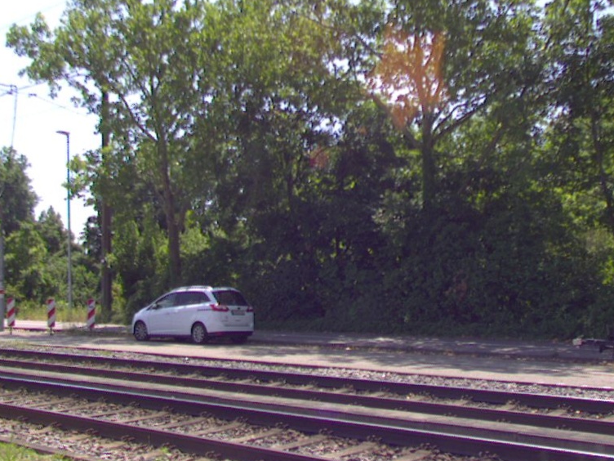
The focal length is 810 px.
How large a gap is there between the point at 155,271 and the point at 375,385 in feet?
89.1

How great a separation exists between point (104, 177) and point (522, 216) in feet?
55.0

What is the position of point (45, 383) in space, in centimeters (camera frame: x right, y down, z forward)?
(-369, 210, 1144)

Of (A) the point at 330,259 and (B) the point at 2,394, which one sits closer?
(B) the point at 2,394

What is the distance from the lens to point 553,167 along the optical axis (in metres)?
22.1

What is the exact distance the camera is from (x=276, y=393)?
35.3 feet

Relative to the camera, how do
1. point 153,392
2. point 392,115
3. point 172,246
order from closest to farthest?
point 153,392
point 392,115
point 172,246

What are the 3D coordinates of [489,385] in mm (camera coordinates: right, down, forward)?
(2573, 2123, 11355)

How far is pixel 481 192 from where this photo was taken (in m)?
27.0

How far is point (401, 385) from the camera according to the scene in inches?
442

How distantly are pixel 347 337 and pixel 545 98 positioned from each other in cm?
892

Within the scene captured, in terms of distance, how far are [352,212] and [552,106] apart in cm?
717

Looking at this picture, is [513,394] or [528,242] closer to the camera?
[513,394]

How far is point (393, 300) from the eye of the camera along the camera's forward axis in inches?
1021

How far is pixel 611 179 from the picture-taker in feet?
82.1

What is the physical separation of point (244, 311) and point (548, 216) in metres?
10.2

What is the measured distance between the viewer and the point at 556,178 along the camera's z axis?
24.9 meters

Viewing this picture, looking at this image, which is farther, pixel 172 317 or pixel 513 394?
pixel 172 317

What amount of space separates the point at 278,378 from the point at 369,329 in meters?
13.7

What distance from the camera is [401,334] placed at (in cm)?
2509

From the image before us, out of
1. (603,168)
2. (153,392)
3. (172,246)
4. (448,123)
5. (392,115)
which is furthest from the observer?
(172,246)

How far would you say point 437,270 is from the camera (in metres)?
25.3

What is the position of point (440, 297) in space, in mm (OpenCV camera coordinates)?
(4084, 1996, 24734)
